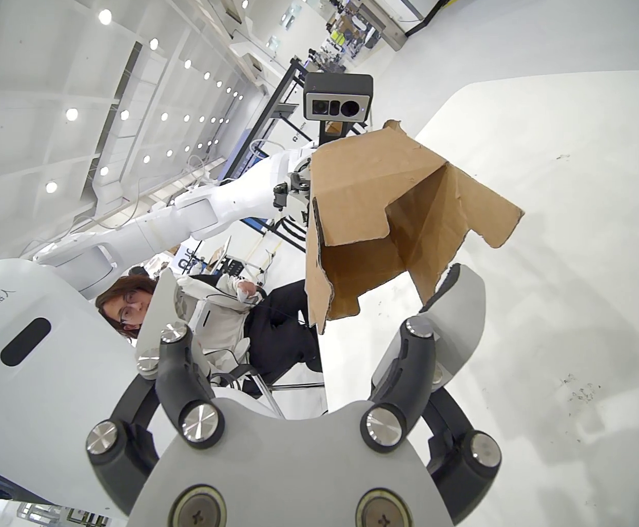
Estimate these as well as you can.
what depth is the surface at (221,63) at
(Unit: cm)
Approximately 468.2 centimeters.
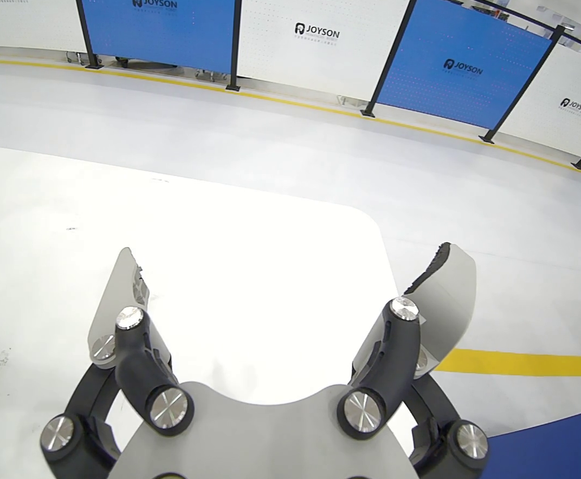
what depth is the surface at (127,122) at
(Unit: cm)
Approximately 171.8 centimeters.
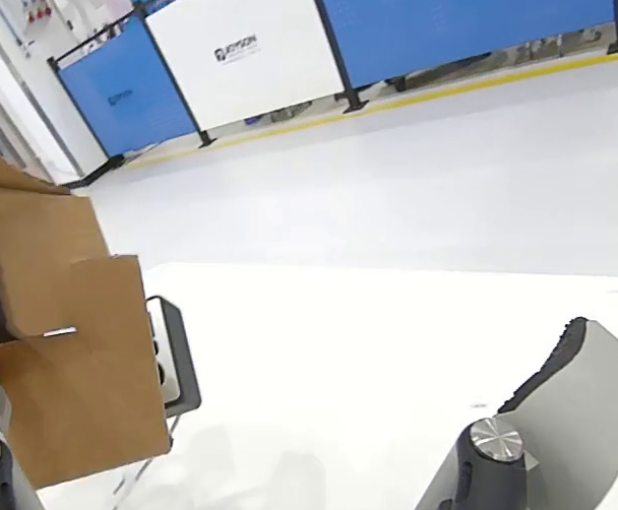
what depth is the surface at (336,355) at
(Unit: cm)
Approximately 45.0 centimeters.
